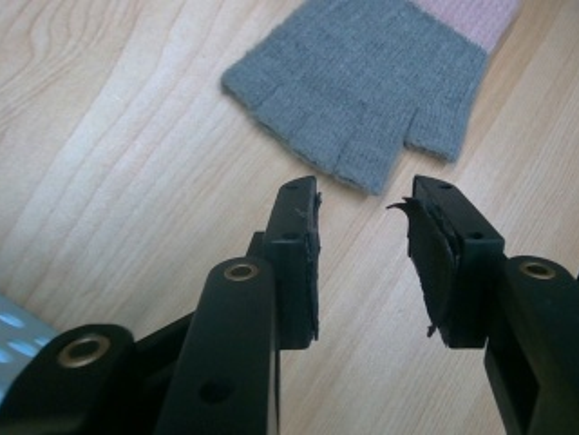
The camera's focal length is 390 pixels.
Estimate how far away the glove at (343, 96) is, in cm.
21.0
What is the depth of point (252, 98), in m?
0.19
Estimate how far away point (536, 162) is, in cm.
21.8
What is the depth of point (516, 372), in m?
0.07
